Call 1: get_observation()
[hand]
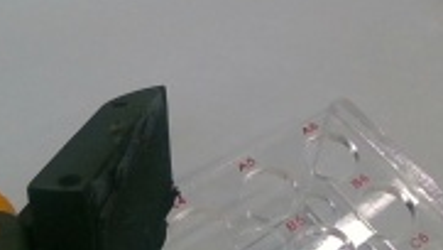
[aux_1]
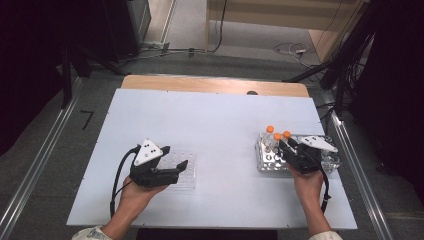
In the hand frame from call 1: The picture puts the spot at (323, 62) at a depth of 11.4 inches.
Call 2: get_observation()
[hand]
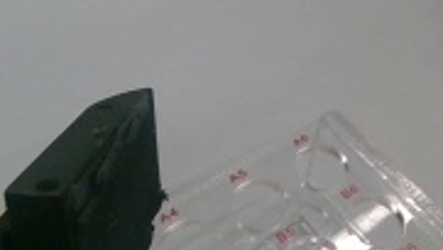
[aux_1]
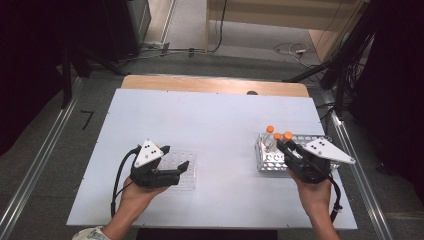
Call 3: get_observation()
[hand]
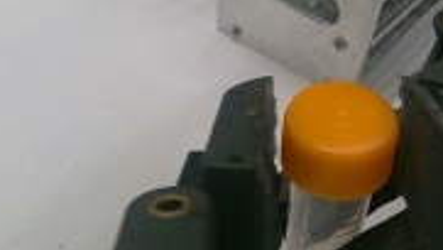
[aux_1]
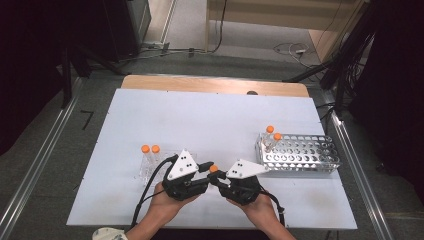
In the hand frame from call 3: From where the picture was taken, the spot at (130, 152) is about 10.8 inches away.
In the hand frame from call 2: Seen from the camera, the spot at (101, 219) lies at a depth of 3.0 inches.
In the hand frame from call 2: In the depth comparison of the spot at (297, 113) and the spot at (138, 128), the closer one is the spot at (138, 128).
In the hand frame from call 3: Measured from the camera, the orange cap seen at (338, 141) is 3.6 inches away.
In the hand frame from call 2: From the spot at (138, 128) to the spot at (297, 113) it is 7.5 inches.
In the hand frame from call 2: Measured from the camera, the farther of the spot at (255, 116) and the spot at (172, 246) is the spot at (255, 116).
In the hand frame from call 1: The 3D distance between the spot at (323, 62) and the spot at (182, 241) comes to 6.8 inches.
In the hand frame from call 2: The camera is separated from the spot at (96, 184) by 3.0 inches.
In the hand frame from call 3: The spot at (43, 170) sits 10.5 inches from the camera.
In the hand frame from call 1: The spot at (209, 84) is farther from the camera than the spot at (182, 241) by 5.2 inches.
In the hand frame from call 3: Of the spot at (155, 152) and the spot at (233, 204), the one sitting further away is the spot at (155, 152).
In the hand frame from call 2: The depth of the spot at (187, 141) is 10.3 inches.
